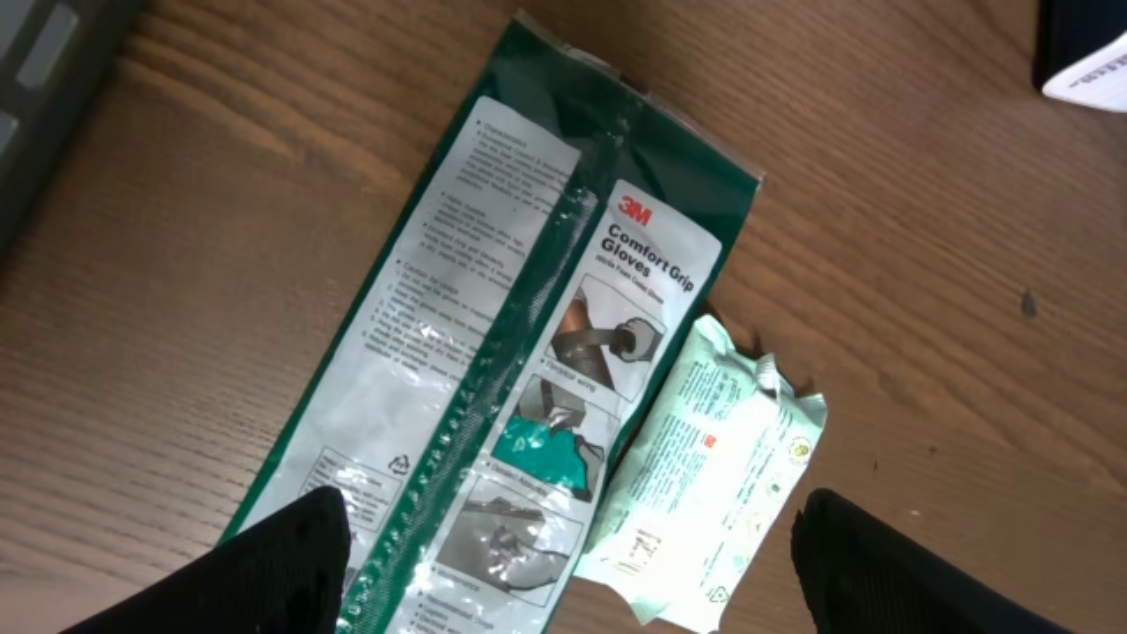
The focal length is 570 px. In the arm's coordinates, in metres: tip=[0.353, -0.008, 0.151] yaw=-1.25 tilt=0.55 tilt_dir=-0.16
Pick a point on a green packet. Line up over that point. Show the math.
Green packet: at (499, 358)
Going straight down, the gripper lands at: (468, 406)
Gap right in the picture ≈ 0.012 m
Gap up in the picture ≈ 0.020 m
Picture right, in the arm's axes = (cos(yaw), sin(yaw)) = (cos(-1.25), sin(-1.25)) = (0.315, -0.949)
Picture up, in the arm's axes = (-sin(yaw), cos(yaw)) = (0.949, 0.315)
Move = gap right × picture right + gap up × picture up = 0.012 × (0.315, -0.949) + 0.020 × (0.949, 0.315) = (0.023, -0.005) m
Goal = tip + move = (0.353, -0.008) + (0.023, -0.005) = (0.376, -0.013) m
Distance to move = √(0.023² + (-0.005)²) = 0.024 m
Lined up before the move (within 0.02 m)? 0.024 ≥ 0.02, so no
